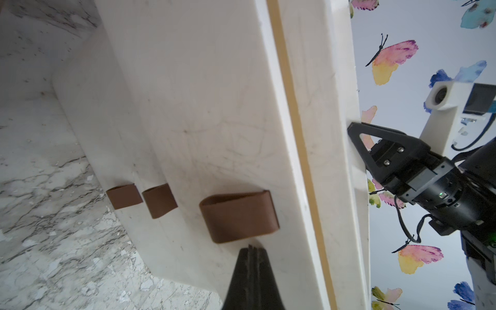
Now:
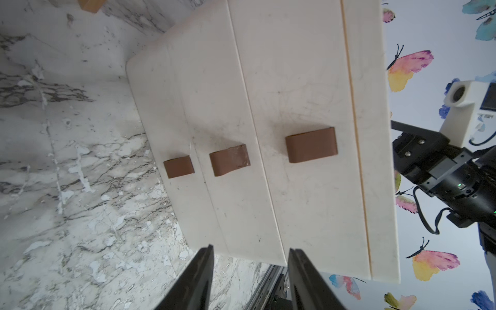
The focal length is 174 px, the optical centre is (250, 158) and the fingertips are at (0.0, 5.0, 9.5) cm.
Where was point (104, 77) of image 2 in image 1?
[19, 96]
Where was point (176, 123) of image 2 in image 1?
[115, 148]
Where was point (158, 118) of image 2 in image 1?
[97, 140]
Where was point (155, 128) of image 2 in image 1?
[95, 151]
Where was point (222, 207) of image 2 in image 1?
[176, 240]
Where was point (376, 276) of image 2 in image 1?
out of view
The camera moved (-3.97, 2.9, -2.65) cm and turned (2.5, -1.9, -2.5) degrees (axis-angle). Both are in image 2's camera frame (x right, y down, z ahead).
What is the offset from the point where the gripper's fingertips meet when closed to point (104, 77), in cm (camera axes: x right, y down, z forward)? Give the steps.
In image 1: (19, 96)
Lens distortion: small
With the camera's turn undone = (19, 96) rotated by (-2.5, 1.9, 2.5) degrees = (40, 97)
Parallax in x = 40 − 104 = -64 px
Pixels from centre = 40 − 250 = -210 px
Depth = (focal length × move right − pixels from centre × move ahead) / parallax = (174 × (-3.97) − (-210) × (-2.65)) / (-64) = (-690.78 − 556.5) / (-64) = -1247.28 / (-64) = 19.5 cm
Right of the camera ≈ -16.4 cm
Down from the camera ≈ -8.5 cm
Offset = (right, down, depth) − fingertips = (-16.4, -8.5, 19.5) − (0.0, 5.0, 9.5) = (-16.4, -13.5, 10.0) cm
Would the fingertips close on that exact spot? no
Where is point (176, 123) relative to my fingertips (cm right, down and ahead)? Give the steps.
In image 1: (115, 148)
Lens distortion: small
With the camera's turn undone = (115, 148) rotated by (-2.5, 1.9, 2.5) degrees = (125, 150)
Parallax in x = 125 − 176 = -51 px
Pixels from centre = 125 − 250 = -125 px
Depth = (focal length × move right − pixels from centre × move ahead) / parallax = (174 × (-3.97) − (-125) × (-2.65)) / (-51) = (-690.78 − 331.25) / (-51) = -1022.03 / (-51) = 20.0 cm
Right of the camera ≈ -8.5 cm
Down from the camera ≈ -3.7 cm
Offset = (right, down, depth) − fingertips = (-8.5, -3.7, 20.0) − (0.0, 5.0, 9.5) = (-8.5, -8.7, 10.5) cm
Would the fingertips close on that exact spot? no
